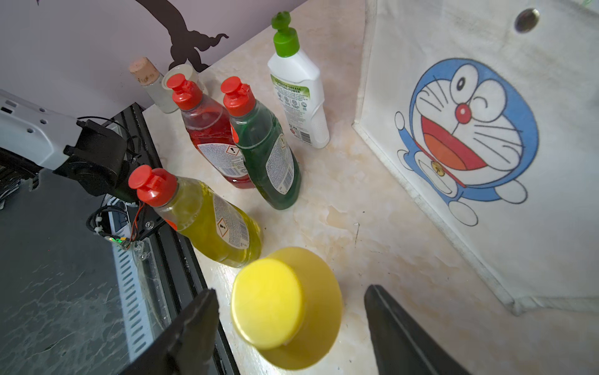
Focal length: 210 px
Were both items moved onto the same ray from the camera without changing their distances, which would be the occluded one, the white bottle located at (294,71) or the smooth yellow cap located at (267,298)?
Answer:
the white bottle
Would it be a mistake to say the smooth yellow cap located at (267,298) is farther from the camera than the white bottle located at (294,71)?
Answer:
yes
